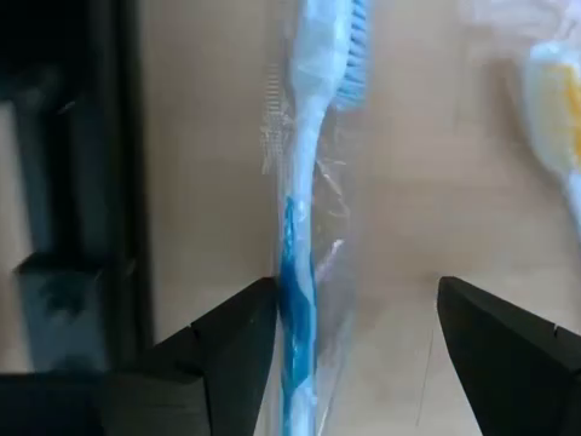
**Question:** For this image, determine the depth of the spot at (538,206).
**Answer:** 10.5 cm

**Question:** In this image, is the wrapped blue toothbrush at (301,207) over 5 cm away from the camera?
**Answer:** Yes

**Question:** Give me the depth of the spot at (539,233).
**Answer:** 10.6 cm

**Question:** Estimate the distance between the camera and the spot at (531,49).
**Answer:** 9.6 cm

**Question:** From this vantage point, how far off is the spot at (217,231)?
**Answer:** 11.9 cm

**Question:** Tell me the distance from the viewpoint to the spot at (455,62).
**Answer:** 9.9 cm

